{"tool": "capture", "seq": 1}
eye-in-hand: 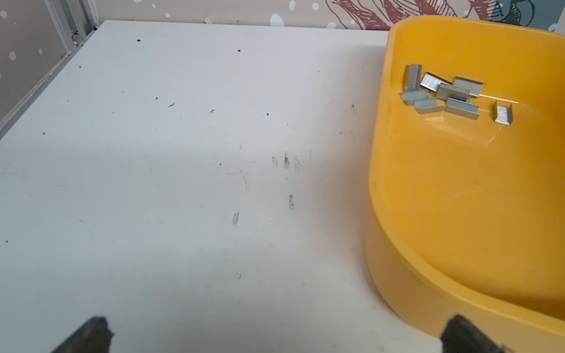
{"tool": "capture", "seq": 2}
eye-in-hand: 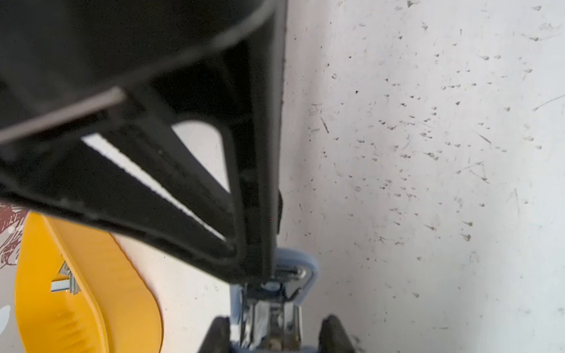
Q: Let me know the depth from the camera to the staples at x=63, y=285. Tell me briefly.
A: 0.479 metres from the camera.
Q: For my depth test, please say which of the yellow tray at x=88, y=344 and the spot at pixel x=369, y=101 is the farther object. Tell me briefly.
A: The farther one is the yellow tray at x=88, y=344.
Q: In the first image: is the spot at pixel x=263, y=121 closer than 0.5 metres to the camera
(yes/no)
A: Yes.
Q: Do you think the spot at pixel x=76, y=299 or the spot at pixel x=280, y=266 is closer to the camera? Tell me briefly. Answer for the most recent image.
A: The spot at pixel x=280, y=266 sits closer.
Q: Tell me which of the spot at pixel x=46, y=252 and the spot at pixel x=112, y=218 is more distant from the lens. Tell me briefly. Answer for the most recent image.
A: The more distant is the spot at pixel x=46, y=252.
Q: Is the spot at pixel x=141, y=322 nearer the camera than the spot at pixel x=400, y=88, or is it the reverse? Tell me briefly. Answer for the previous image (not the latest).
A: The spot at pixel x=141, y=322, it seems.
